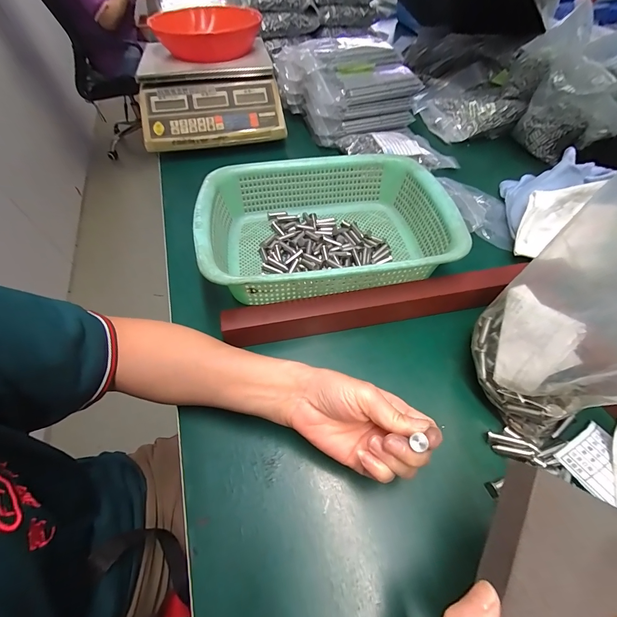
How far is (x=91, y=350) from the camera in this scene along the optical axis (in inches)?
9.80

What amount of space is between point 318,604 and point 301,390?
145mm

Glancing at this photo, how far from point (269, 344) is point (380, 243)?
0.207 m

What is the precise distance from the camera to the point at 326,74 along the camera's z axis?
21.90 inches

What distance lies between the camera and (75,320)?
24.8 centimetres

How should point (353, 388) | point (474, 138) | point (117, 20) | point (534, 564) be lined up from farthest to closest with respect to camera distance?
point (117, 20) → point (474, 138) → point (353, 388) → point (534, 564)

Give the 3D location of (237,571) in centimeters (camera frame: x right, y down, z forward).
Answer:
(-5.2, 19.3, 22.5)

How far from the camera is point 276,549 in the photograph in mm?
232

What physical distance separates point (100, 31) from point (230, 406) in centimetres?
192.5

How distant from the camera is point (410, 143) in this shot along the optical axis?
0.537m

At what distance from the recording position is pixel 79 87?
1.457m

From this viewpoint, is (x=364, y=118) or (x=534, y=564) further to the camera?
(x=364, y=118)

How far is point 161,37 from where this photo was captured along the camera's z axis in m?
0.524

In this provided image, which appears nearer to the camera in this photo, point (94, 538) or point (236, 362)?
point (236, 362)

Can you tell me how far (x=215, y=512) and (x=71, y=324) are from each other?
0.188m

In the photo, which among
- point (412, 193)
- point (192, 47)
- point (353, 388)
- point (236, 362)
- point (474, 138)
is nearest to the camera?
point (353, 388)

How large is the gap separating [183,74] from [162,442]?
2.062 ft

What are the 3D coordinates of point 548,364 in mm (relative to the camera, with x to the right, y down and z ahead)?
(191, 44, 245)

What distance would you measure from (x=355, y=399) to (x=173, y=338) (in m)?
0.177

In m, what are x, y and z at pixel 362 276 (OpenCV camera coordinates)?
(0.058, -0.034, 0.332)

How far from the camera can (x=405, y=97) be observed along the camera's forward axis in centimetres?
57.1

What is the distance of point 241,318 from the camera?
0.317m

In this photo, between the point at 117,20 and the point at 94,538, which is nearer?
the point at 94,538
